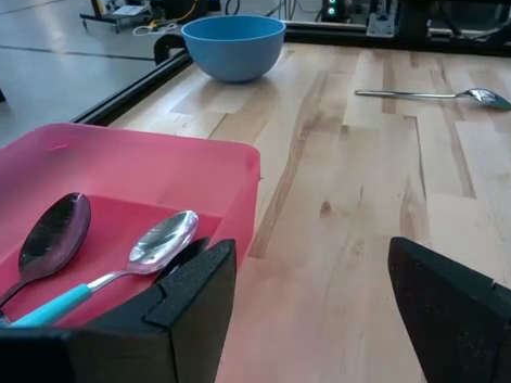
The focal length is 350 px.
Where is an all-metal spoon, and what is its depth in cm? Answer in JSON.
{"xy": [54, 240], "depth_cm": 24.4}
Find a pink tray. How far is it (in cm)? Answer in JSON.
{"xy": [149, 176], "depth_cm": 28.7}
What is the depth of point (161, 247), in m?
0.240
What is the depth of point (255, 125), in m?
0.421
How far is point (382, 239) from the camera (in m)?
0.268
